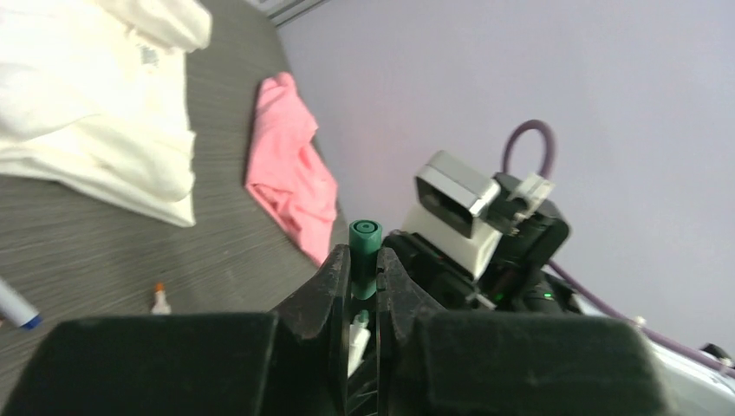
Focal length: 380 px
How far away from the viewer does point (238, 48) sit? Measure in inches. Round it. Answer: Roughly 22 inches.
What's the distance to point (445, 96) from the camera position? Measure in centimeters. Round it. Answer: 70 centimeters, roughly.
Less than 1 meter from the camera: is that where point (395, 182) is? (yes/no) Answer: yes
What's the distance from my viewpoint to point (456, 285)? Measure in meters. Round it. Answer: It's about 0.21 meters away.
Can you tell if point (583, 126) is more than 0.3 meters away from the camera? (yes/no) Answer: yes
